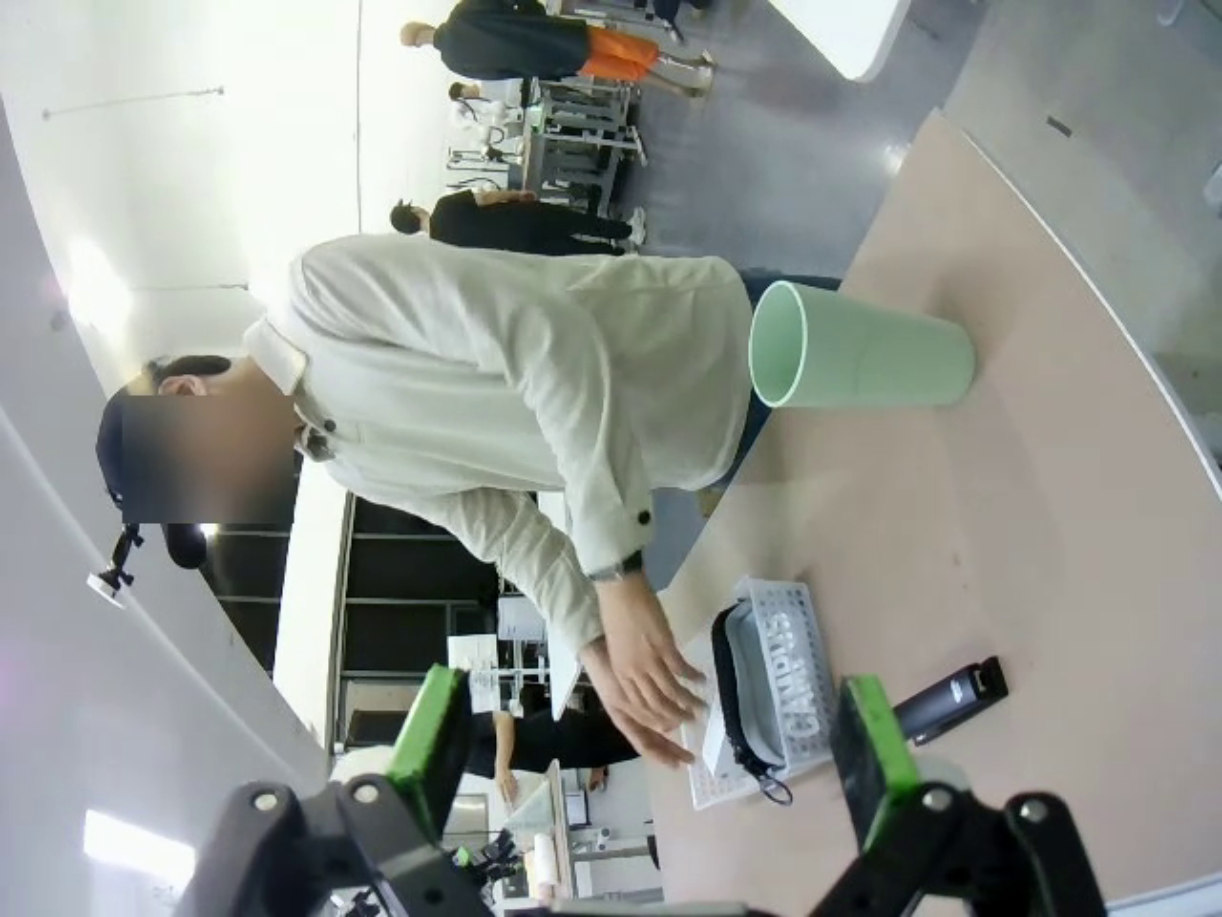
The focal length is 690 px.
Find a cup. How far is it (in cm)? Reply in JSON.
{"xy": [825, 348], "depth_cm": 42.8}
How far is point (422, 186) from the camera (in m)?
5.00
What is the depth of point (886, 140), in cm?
186.9
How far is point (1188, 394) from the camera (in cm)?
95.0
